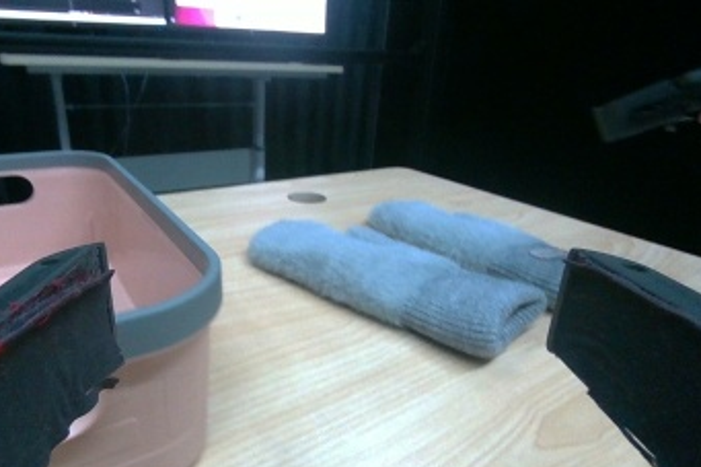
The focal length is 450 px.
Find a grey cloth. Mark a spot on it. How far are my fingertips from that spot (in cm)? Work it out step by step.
Where the fingertips would meet: at (330, 272), depth ≈ 11.2 cm
Grey cloth: at (469, 309), depth ≈ 26.6 cm
Ahead = object depth − fingertip depth = 26.6 − 11.2 = 15.4 cm
Right of the fingertips ≈ 9.8 cm
Down from the fingertips ≈ 3.1 cm
Distance = √(ahead² + right² + down²) = √(15.4² + 9.8² + 3.1²) = 18.5 cm
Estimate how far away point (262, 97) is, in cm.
163.7
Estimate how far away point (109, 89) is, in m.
1.539
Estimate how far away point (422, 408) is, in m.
0.230
